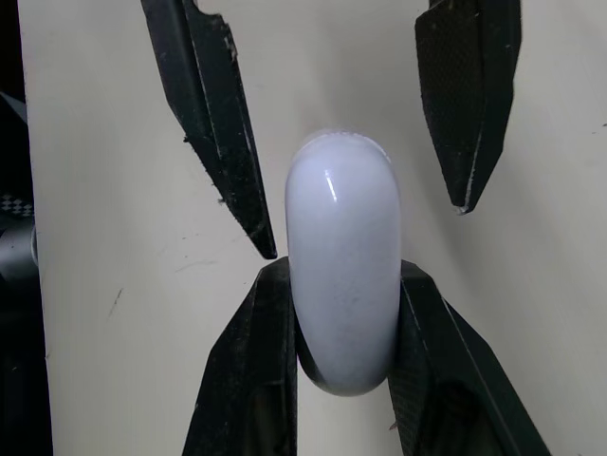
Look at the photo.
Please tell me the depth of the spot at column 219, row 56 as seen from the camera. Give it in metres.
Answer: I'd estimate 0.072 metres.
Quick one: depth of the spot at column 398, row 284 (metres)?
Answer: It's roughly 0.069 metres from the lens.
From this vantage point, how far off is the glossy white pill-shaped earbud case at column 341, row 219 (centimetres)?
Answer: That's 6.1 centimetres.
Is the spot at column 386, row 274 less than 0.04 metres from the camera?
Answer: no
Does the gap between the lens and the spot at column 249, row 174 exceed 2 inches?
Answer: yes
